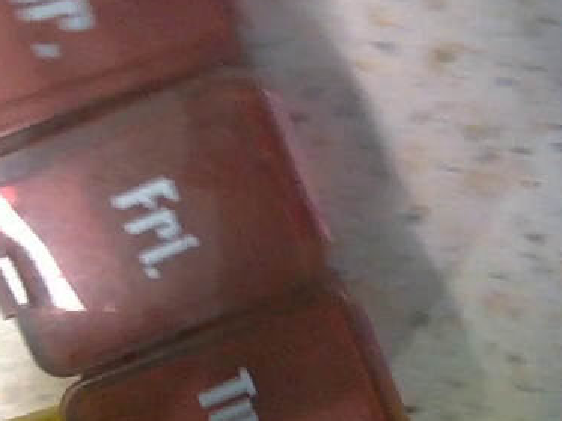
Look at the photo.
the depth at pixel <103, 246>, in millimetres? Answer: 74 mm.
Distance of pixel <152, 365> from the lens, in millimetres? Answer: 76 mm.
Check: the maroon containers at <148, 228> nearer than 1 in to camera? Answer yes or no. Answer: No.
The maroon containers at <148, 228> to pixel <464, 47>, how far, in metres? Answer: 0.055 m.
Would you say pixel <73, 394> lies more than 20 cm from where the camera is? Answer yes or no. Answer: No.
